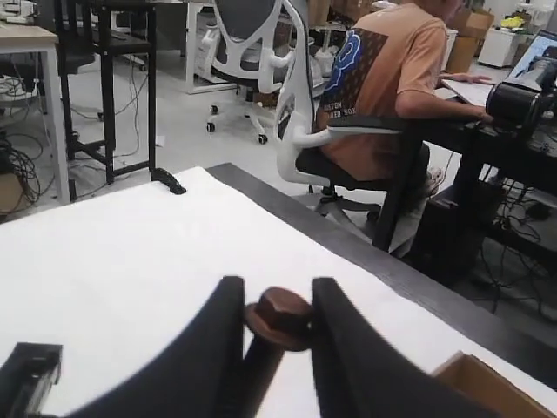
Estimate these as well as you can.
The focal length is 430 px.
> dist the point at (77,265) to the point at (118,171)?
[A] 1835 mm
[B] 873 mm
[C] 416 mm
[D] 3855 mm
A
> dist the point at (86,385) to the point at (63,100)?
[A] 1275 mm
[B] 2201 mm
B
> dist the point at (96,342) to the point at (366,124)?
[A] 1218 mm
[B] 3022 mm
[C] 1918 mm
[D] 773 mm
A
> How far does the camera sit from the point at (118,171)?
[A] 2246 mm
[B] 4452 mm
A
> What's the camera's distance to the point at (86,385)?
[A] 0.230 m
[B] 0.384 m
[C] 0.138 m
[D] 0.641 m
B
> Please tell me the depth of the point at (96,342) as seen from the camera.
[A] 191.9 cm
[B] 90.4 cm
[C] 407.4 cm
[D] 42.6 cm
D
